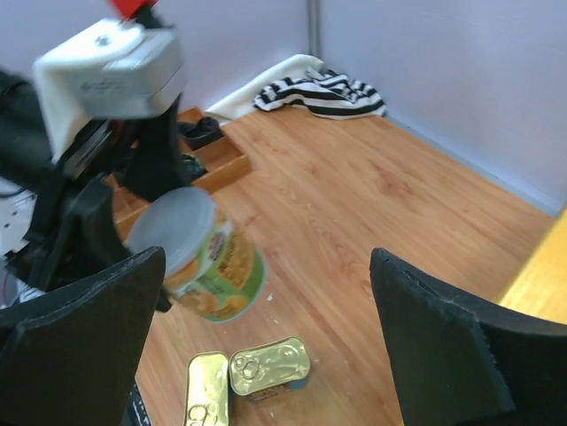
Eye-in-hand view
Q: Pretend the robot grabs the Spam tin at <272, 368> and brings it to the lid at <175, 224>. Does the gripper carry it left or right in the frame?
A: Left
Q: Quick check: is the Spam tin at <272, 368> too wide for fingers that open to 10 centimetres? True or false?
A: False
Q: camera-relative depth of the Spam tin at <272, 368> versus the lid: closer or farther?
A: Farther
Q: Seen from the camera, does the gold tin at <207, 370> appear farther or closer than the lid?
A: Farther
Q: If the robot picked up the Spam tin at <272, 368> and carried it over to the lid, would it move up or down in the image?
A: Up
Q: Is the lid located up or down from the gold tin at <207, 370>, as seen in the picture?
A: Up
